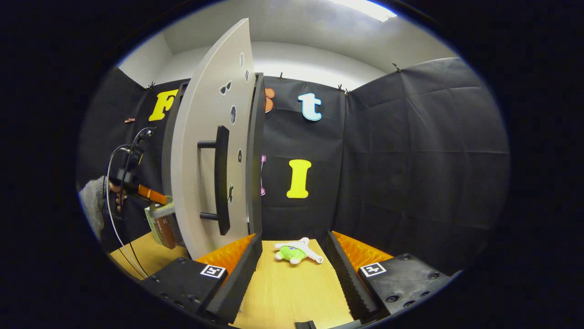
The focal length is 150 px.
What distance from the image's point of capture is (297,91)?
92.4 centimetres

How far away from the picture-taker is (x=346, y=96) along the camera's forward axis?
999 millimetres

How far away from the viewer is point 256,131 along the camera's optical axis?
474 millimetres

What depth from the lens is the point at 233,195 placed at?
294mm

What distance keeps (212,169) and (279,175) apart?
724 mm

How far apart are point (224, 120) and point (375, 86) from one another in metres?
0.988

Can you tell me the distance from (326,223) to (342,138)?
728mm

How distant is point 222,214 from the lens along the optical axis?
0.463 ft

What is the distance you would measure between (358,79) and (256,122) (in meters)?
1.291

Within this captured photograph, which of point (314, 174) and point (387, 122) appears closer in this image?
point (387, 122)

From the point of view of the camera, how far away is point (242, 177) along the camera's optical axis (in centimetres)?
38.5

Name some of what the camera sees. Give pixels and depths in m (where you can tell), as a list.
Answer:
- black bar handle (221, 180): 0.149 m
- door (205, 150)
- wooden table (292, 292)

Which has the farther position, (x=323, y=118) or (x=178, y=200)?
(x=323, y=118)

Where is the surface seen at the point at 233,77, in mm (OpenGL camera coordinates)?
(-116, 201, -216)

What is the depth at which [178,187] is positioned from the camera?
0.109 meters

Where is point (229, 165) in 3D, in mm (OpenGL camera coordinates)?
(-125, 7, -268)

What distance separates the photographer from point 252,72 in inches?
13.99
